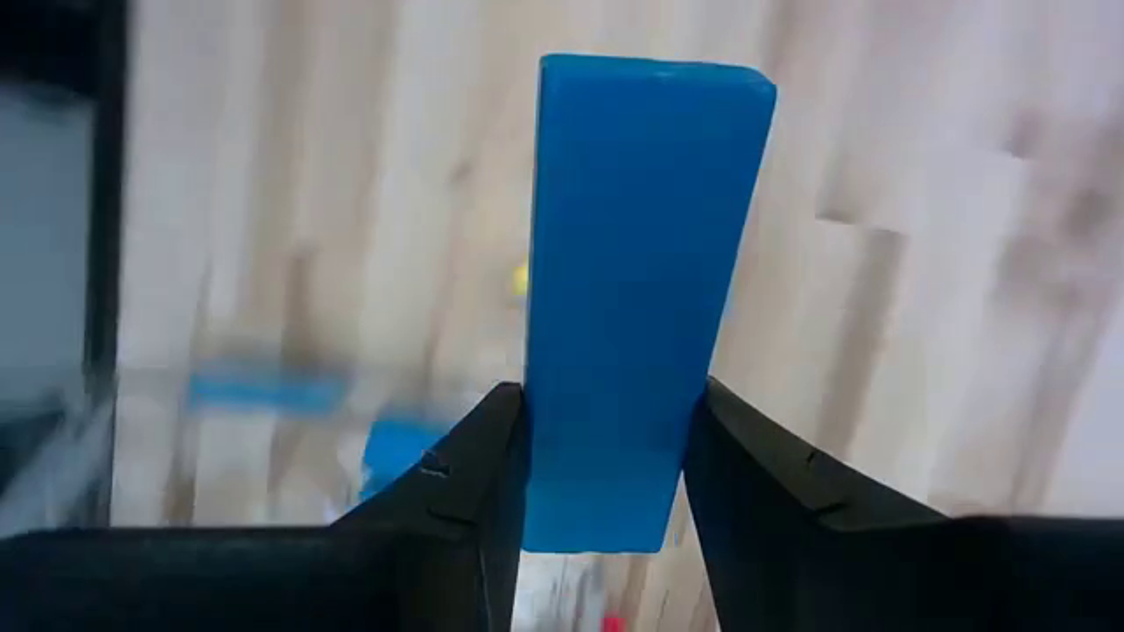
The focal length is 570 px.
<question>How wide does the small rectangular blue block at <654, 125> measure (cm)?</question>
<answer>Something like 2.9 centimetres.</answer>
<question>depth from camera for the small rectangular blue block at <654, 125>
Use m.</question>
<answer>Close to 0.073 metres.</answer>
